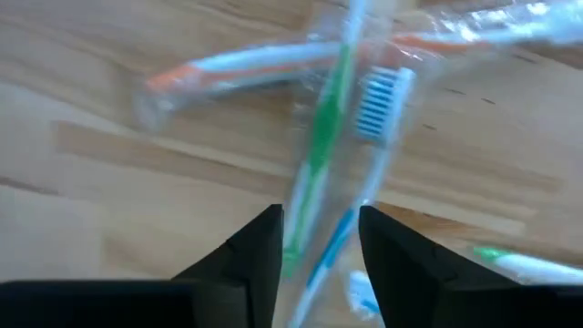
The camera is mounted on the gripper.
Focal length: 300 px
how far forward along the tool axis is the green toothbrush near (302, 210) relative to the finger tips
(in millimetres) 40 mm.
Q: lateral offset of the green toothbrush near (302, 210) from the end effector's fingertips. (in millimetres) 5 mm to the left.
